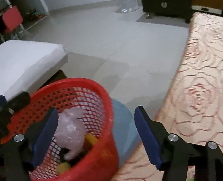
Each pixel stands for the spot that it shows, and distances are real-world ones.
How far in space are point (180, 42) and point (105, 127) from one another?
1.042 m

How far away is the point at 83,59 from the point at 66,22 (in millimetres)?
1300

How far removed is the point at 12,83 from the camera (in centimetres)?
39.4

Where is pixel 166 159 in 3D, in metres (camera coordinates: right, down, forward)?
(0.030, 0.038, 0.070)

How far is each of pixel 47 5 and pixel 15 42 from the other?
288.8 cm

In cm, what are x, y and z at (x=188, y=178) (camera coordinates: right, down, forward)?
(11.1, 12.6, 15.6)

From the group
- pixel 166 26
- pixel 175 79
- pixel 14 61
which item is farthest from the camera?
pixel 166 26

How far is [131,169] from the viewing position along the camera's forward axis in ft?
0.627

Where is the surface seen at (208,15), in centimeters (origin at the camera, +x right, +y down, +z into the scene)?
(37.5, -26.2, 40.2)

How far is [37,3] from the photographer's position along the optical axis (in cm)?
288.0

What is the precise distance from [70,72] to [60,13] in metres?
2.203

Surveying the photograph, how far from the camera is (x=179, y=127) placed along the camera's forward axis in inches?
8.37

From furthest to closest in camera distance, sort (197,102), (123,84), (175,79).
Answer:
(123,84) > (175,79) > (197,102)

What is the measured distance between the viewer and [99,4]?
205.0cm

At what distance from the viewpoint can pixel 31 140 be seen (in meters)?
0.073

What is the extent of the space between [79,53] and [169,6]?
95.1 cm

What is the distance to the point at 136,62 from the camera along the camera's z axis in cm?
96.2

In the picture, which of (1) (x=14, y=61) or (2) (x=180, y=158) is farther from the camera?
(1) (x=14, y=61)

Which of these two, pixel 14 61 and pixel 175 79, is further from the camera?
pixel 14 61

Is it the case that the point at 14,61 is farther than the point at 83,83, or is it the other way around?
the point at 14,61

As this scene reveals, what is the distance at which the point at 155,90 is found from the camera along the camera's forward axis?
0.774m

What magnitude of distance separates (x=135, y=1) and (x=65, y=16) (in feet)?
4.626

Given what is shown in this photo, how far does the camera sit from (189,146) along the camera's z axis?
0.257 feet
